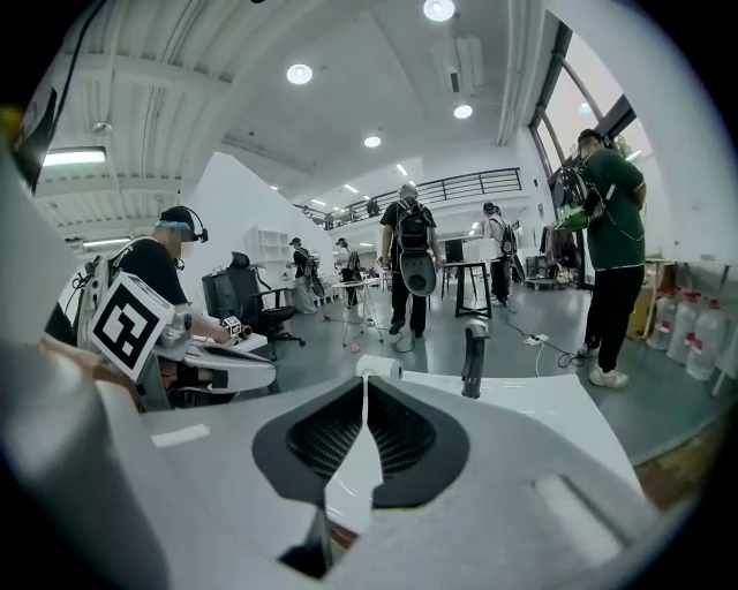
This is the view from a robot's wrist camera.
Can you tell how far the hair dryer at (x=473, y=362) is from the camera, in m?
0.29
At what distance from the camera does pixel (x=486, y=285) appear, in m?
2.01
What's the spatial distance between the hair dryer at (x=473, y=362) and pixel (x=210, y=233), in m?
3.63
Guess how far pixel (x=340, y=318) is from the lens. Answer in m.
2.81
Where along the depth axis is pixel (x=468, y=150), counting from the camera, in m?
4.26
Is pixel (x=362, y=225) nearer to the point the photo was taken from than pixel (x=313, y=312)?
No
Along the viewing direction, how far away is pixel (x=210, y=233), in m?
2.27
